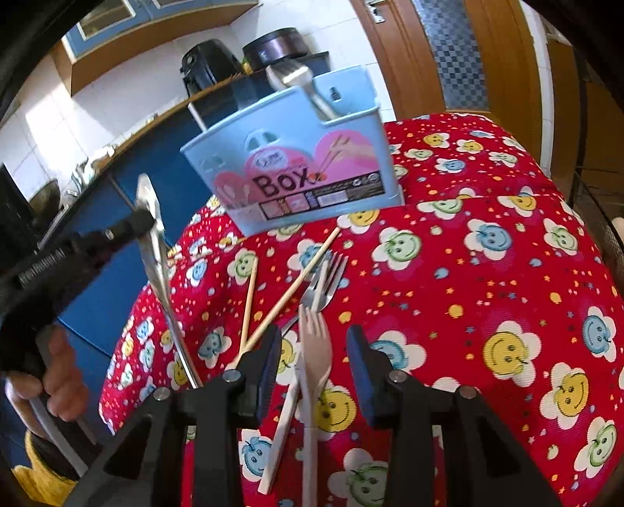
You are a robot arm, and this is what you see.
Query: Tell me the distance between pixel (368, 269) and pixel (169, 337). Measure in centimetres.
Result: Estimated: 21.8 cm.
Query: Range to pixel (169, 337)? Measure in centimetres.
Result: It's 22.3 cm away.
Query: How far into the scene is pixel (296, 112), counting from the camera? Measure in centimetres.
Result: That's 15.0 cm.
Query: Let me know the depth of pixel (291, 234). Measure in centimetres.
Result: Estimated at 22.7 cm.
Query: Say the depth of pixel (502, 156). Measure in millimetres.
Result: It's roughly 195 mm from the lens.
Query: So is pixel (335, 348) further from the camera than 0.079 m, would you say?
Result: Yes
